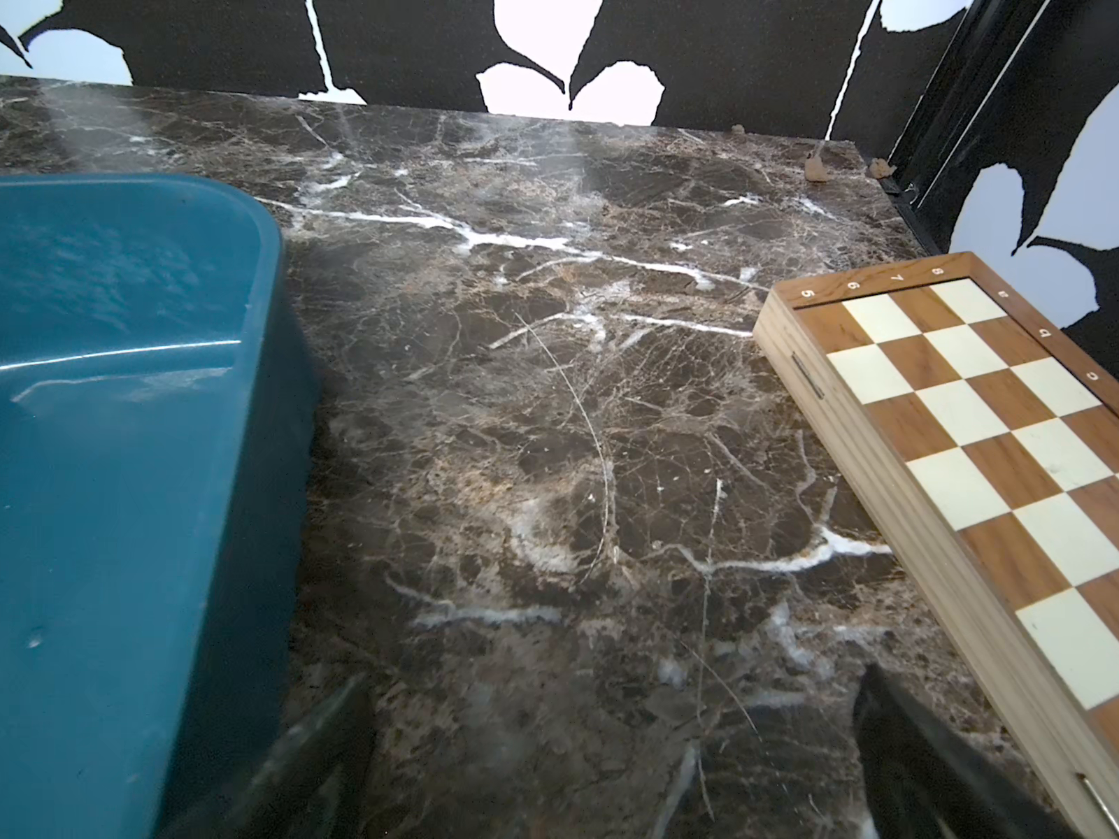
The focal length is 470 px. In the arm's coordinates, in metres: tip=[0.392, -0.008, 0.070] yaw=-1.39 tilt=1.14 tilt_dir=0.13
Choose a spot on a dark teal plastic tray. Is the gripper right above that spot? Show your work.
Dark teal plastic tray: at (131, 391)
Where the gripper would land: (591, 742)
Offset right in the picture ≈ -0.182 m
Offset up in the picture ≈ 0.104 m
Picture right, in the arm's axes = (cos(yaw), sin(yaw)) = (cos(-1.39), sin(-1.39)) = (0.180, -0.984)
Picture up, in the arm's axes = (-sin(yaw), cos(yaw)) = (0.984, 0.180)
Move = offset right · picture right + offset up · picture up = -0.182 · (0.180, -0.984) + 0.104 · (0.984, 0.180) = (0.070, 0.198) m
New position = tip + move = (0.392, -0.008) + (0.070, 0.198) = (0.462, 0.190) m
Length of the move = √(0.070² + 0.198²) = 0.210 m
Lined up (within 0.02 m)? 0.210 ≥ 0.02, so no
